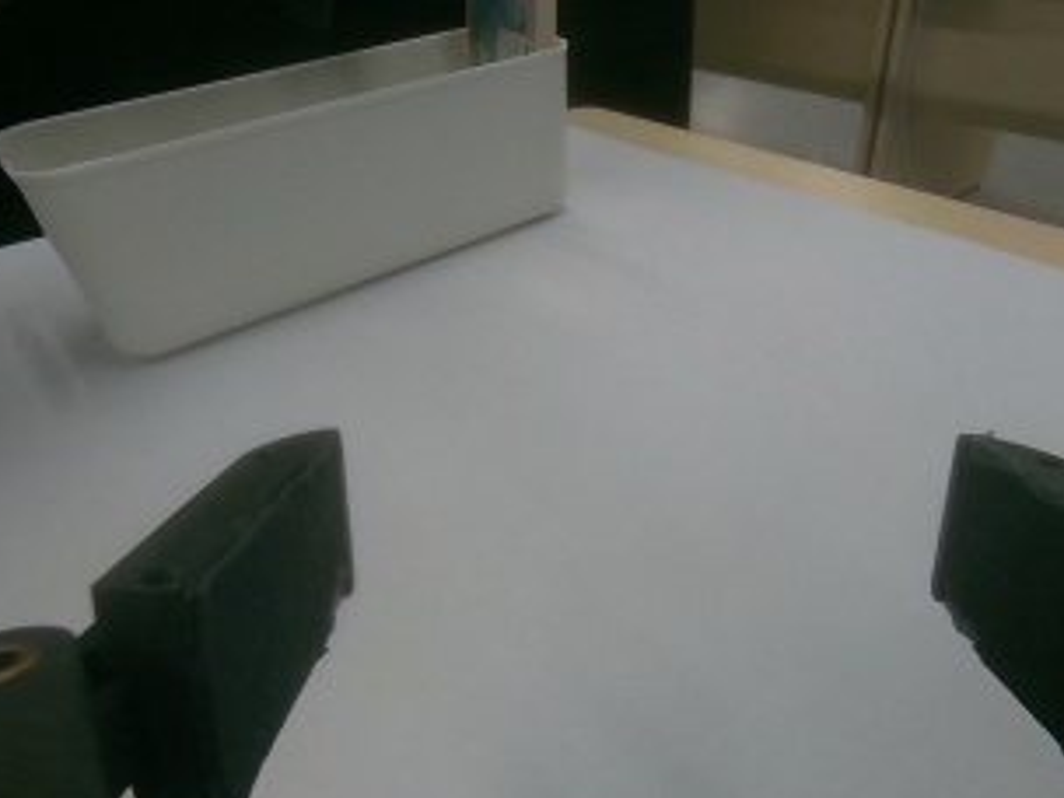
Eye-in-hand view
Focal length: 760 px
What is the longest dimension of the white bin?
A) 928 millimetres B) 133 millimetres C) 486 millimetres D) 254 millimetres
D
What distance is the white bin from the camera at?
A) 343 millimetres B) 218 millimetres
A
